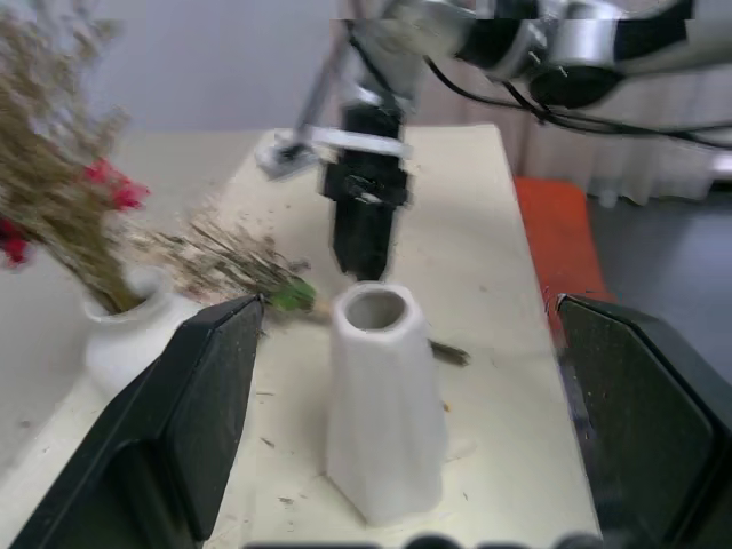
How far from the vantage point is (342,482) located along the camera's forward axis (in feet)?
0.852

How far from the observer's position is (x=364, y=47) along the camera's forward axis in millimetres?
331

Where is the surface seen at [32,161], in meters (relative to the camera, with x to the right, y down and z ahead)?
(-0.141, -0.049, 0.188)

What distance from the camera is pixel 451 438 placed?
304 millimetres

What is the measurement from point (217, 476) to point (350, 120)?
1.014ft

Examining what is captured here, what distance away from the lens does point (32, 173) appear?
0.192 m

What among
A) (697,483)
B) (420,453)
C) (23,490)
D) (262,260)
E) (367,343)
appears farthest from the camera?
(262,260)

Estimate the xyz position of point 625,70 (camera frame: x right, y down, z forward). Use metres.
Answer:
(0.191, -0.153, 0.330)

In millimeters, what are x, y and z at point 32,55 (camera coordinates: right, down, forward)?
(-136, -91, 182)

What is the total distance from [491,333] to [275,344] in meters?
0.183

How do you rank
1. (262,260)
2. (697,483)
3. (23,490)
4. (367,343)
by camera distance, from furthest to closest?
1. (262,260)
2. (23,490)
3. (367,343)
4. (697,483)

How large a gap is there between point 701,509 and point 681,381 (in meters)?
0.017

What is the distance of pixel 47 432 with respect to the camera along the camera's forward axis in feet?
1.085

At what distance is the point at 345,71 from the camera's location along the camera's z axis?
0.343 m

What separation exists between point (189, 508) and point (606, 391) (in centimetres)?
7.4

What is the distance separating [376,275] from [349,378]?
13.8cm

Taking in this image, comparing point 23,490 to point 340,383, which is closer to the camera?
point 340,383

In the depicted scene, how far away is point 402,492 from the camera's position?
0.818 ft

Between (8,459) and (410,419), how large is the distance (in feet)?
0.980

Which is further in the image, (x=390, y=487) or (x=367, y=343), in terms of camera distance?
(x=390, y=487)

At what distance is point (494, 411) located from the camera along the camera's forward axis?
1.047 feet

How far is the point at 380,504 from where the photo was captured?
252 mm

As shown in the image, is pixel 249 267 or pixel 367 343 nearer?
pixel 367 343
